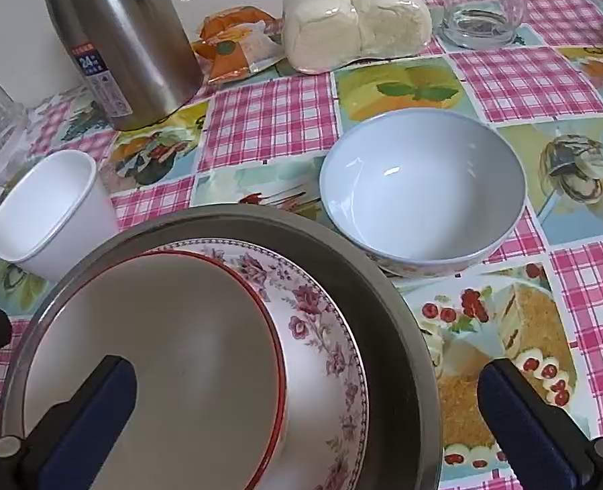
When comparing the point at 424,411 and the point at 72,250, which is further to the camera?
the point at 72,250

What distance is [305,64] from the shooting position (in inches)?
14.67

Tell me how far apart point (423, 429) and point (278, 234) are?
0.113 meters

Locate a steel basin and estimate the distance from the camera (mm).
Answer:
(390, 341), 156 mm

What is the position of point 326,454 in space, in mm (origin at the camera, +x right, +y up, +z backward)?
(10, -86, -154)

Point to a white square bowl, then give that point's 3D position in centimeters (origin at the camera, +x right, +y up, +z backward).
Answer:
[50,211], at (-23.2, 3.1, -33.1)

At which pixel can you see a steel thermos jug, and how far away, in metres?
[114,13], 0.318 metres

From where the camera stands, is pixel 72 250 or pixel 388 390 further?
pixel 72 250

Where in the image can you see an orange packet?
(235, 40)

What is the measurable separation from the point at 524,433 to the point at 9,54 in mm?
775

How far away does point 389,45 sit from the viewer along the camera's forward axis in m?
0.360

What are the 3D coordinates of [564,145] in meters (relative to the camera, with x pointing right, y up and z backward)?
(0.203, 0.076, -0.265)

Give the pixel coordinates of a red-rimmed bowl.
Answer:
(176, 369)

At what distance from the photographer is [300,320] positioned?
7.48 inches

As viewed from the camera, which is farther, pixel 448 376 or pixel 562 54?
pixel 562 54

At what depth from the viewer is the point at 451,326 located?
0.704 ft

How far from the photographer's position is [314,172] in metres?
0.308

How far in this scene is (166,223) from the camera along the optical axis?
0.733ft

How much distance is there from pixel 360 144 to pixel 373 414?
0.525 feet

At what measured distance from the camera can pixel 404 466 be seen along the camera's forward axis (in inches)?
5.11

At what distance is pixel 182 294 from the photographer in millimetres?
163

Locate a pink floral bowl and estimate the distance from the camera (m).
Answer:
[330,369], 0.173 m

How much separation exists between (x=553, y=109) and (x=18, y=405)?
439mm
